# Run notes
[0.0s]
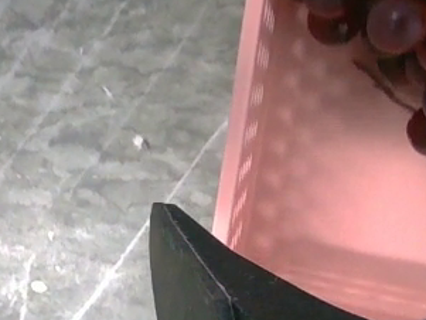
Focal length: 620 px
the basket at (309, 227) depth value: 30 cm
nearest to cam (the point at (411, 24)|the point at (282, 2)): the point at (411, 24)
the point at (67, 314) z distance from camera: 32 cm
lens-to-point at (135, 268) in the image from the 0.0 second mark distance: 31 cm
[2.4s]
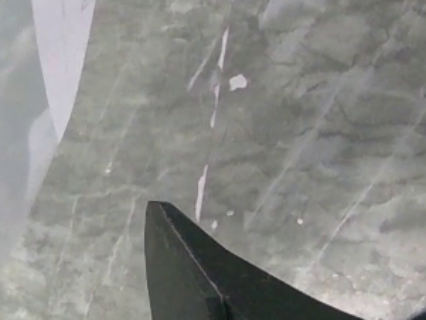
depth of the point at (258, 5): 26 cm
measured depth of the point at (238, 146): 26 cm
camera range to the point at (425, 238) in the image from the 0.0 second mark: 30 cm
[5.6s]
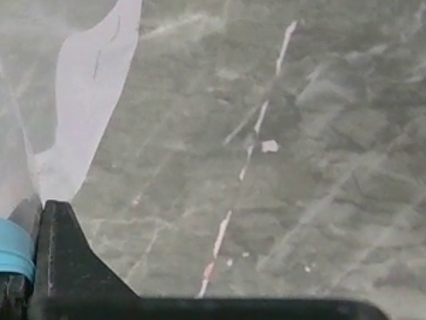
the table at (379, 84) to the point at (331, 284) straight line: 9 cm
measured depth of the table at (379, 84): 31 cm
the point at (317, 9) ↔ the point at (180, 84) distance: 8 cm
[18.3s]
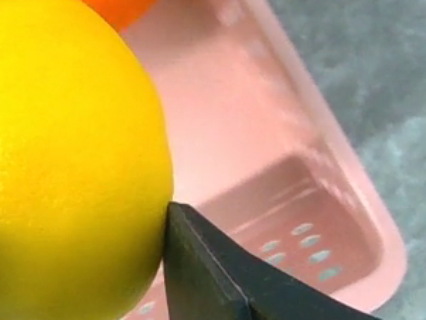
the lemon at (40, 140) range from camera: 12 cm
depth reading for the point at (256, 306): 8 cm
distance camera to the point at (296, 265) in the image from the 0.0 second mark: 30 cm
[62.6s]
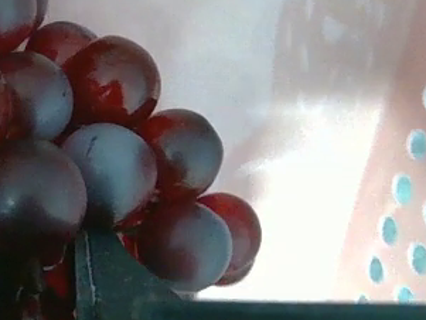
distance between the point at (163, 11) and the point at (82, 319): 12 cm
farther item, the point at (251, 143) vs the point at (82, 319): the point at (251, 143)
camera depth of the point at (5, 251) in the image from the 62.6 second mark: 10 cm
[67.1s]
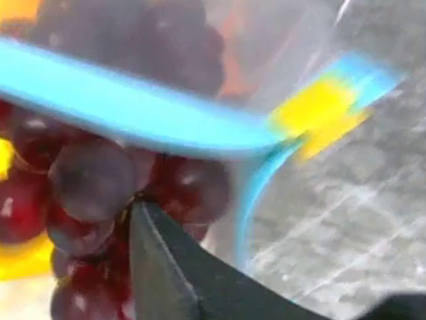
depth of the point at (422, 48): 33 cm
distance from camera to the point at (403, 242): 34 cm
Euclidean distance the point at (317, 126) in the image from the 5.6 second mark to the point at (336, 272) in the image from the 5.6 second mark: 7 cm
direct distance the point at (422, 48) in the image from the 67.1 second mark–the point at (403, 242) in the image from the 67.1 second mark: 10 cm
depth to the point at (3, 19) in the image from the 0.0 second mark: 30 cm
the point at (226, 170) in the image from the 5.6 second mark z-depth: 32 cm
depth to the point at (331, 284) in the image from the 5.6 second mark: 30 cm
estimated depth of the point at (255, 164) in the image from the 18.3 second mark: 28 cm
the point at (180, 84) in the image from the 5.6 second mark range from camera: 33 cm
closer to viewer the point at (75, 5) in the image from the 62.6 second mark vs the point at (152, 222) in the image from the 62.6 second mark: the point at (152, 222) in the image from the 62.6 second mark
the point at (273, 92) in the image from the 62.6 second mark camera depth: 20 cm
